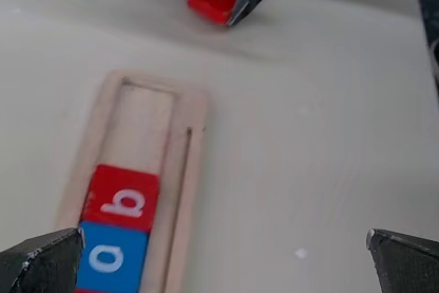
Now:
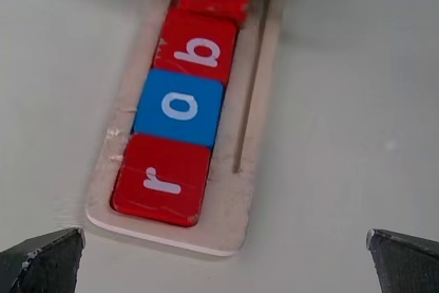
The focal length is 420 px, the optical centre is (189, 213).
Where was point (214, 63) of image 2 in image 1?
[139, 214]
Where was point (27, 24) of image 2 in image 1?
out of view
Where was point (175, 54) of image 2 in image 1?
[103, 207]
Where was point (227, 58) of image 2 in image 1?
[150, 208]
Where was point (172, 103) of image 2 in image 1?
[99, 255]
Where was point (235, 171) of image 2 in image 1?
out of view
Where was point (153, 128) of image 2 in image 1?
[81, 282]
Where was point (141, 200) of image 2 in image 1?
out of view
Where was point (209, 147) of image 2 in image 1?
out of view
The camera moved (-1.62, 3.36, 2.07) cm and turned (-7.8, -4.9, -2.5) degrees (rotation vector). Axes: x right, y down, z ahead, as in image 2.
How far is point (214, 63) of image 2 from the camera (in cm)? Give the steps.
In image 1: (139, 214)
Lens distortion: small
Corrected for the turn = (139, 214) rotated by (7.8, 4.9, 2.5) degrees = (176, 155)
Shift in y = 155 - 63 = 92 px
Pixels from centre = 155 - 213 = -58 px
Depth = (focal length * move down - pixels from centre * move ahead) / shift = (420 * 3.36 - (-58) * 2.07) / 92 = (1411.2 - (-120.06)) / 92 = 1531.26 / 92 = 16.6 cm
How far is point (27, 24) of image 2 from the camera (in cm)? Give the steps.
In image 1: out of view, so can't triangulate
Depth ~ 17.6 cm
